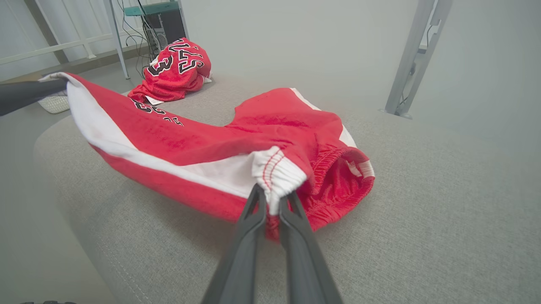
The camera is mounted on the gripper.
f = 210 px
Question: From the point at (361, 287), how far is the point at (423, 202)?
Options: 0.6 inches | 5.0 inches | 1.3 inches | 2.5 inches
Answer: 5.0 inches

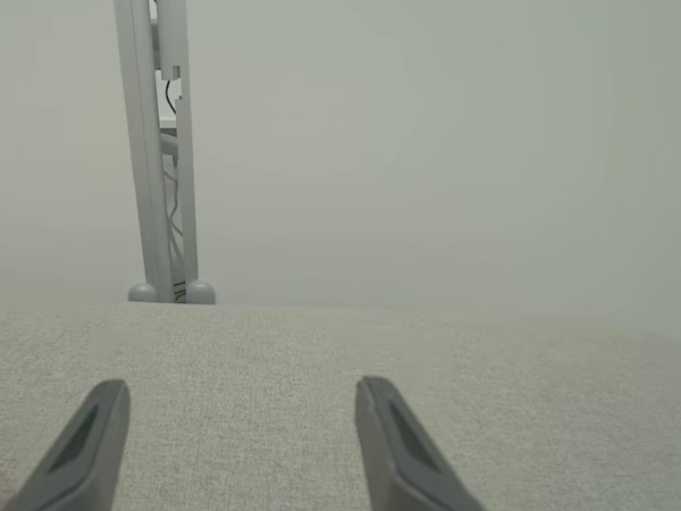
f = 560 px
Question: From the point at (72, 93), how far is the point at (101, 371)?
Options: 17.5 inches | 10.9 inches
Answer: 17.5 inches

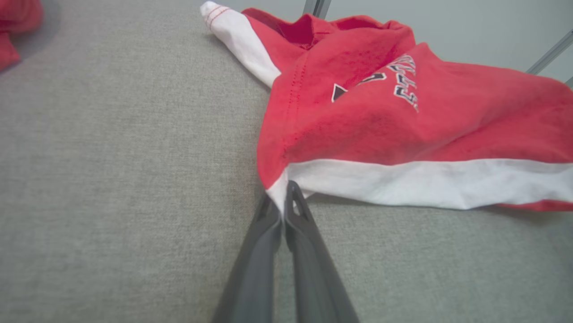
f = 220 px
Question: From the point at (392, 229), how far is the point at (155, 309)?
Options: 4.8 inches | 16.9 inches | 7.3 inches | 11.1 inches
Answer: 4.8 inches

